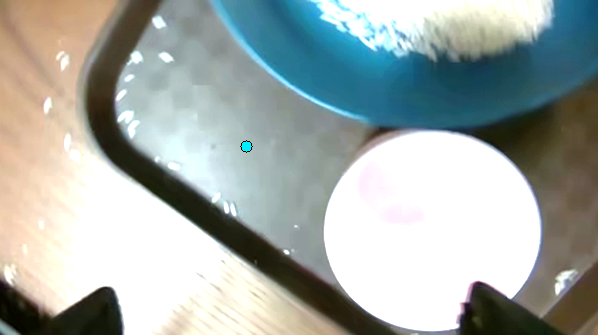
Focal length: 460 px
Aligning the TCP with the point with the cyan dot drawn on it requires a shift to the left.
